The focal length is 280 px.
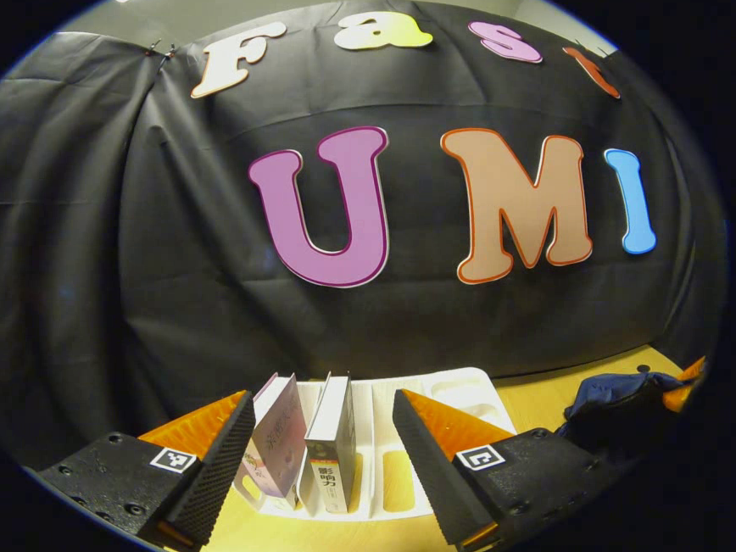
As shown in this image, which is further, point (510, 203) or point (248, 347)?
point (248, 347)

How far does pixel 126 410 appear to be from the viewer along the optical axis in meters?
0.37

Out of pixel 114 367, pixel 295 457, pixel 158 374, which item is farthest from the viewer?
pixel 158 374

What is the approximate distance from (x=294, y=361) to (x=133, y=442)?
0.63m

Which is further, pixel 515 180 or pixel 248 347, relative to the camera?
pixel 248 347

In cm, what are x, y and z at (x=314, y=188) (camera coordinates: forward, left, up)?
(48.3, 9.8, 18.8)

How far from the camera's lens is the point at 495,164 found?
0.40 meters

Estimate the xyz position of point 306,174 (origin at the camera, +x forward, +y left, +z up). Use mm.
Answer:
(480, 113, 223)

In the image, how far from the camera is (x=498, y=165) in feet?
1.30

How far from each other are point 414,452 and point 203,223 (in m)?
0.64

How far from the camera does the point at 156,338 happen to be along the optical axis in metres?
0.46

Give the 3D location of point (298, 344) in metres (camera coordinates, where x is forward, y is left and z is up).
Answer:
(0.613, 0.160, -0.187)

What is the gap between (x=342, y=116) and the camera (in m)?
0.44

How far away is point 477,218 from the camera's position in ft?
1.40

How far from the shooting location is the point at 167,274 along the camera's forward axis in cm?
48.5

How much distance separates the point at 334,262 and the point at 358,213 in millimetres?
125

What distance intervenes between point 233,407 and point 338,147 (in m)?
0.41

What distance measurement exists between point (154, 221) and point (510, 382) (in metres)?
0.94

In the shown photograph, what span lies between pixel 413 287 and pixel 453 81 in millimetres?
471

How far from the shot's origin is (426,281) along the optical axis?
0.49 meters

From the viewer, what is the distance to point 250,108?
1.544ft

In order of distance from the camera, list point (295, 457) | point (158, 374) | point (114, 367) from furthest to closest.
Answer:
1. point (158, 374)
2. point (114, 367)
3. point (295, 457)

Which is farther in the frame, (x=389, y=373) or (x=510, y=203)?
(x=389, y=373)
